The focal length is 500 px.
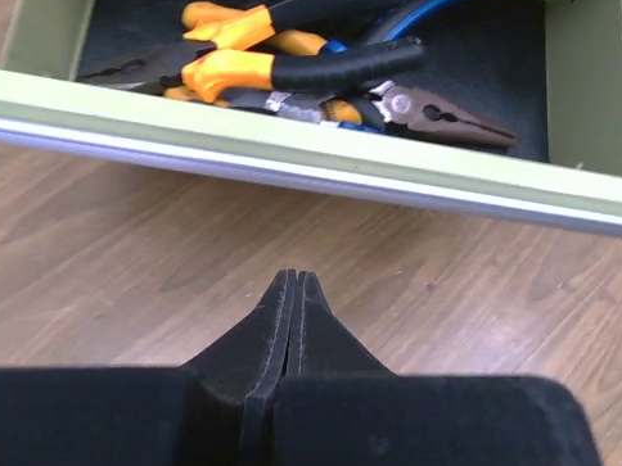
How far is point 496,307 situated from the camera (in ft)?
0.99

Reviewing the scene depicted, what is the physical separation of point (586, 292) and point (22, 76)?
32.1cm

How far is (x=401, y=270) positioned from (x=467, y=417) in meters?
0.27

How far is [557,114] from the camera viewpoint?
243mm

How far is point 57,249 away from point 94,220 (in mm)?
24

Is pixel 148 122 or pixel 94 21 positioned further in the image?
pixel 94 21

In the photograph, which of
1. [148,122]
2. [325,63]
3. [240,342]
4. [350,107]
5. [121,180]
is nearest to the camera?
[240,342]

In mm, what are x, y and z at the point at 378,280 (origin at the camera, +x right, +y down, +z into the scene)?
(40, 28, 295)

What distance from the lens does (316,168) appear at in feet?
0.56

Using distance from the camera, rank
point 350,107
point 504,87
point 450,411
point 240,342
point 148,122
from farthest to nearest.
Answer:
point 504,87 > point 350,107 > point 148,122 > point 240,342 > point 450,411

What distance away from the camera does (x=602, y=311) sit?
313mm

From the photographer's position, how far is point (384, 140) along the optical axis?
0.17 m

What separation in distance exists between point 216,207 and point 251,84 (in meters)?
0.11

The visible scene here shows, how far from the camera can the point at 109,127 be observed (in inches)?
6.21

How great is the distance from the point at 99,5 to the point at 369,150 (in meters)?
0.15

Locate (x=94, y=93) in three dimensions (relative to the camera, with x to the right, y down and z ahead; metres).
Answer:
(-0.067, -0.043, 0.155)

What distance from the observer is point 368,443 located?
3.2 cm

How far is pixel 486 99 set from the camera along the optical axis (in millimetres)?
246

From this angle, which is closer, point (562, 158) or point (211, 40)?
point (211, 40)

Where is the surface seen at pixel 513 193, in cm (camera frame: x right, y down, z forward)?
(7.2, -1.4, 17.8)

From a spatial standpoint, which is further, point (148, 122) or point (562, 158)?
point (562, 158)

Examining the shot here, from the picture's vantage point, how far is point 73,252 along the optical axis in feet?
0.89

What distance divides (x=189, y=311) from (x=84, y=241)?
0.07m
